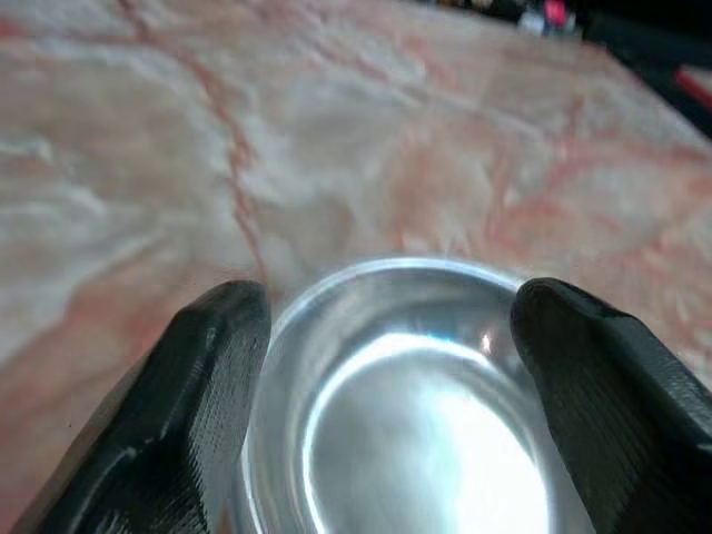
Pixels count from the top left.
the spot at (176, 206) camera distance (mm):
277
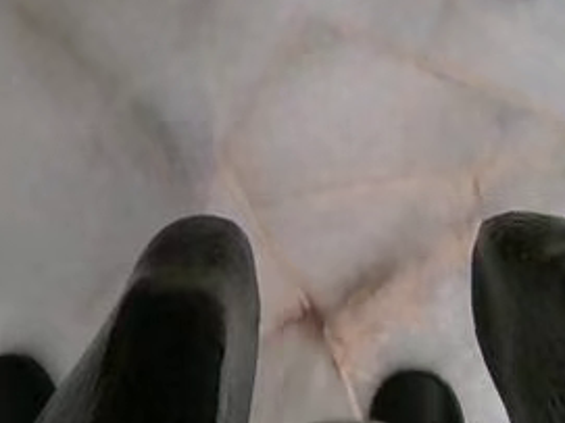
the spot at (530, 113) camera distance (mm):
657
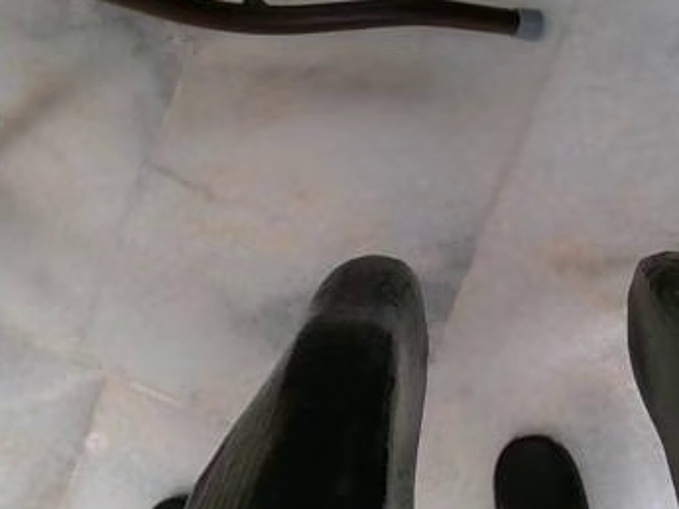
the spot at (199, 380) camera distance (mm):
726
